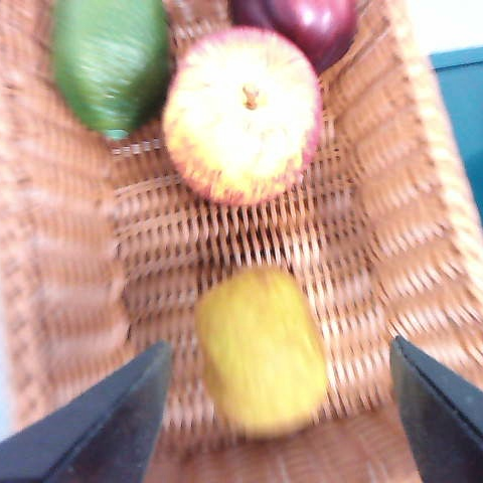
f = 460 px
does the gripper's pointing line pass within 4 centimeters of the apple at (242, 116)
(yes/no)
no

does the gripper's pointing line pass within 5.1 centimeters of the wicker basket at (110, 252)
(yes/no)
no

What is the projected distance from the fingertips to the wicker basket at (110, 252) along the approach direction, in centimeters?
10.8

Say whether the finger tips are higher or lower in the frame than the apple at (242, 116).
lower

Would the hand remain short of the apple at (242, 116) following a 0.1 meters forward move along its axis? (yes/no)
no

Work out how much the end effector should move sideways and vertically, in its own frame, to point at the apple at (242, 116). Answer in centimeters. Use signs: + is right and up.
(-1.7, 5.4)

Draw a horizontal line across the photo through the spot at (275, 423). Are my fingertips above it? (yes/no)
yes

